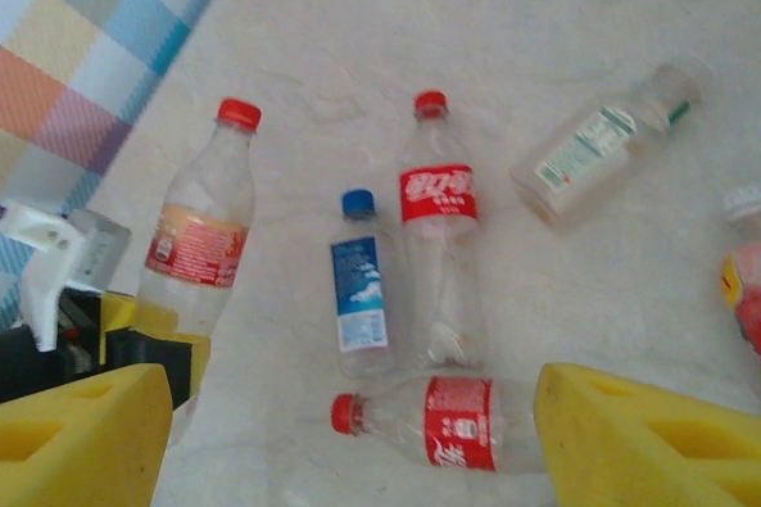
Relative move from jaws to the red-capped plastic bottle at (466, 422)?

right 3.2 inches, then down 8.4 inches, then forward 6.7 inches

